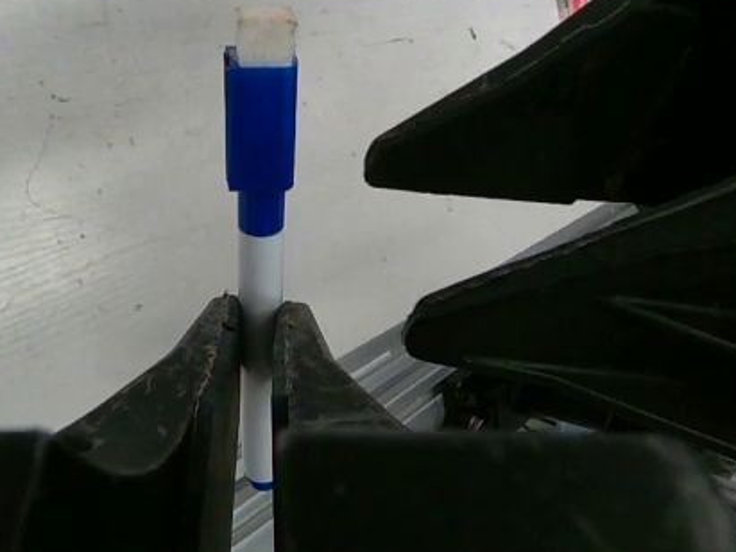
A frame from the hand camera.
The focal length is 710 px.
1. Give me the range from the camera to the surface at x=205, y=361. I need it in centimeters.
10.5 centimeters
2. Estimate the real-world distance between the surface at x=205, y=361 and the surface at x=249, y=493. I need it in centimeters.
6.4 centimeters
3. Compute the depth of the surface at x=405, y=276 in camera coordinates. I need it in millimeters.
410 millimeters
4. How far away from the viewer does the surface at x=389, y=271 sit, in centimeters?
39.9 centimeters
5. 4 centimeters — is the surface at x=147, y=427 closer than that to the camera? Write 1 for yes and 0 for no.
0
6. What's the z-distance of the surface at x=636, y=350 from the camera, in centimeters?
13.6 centimeters
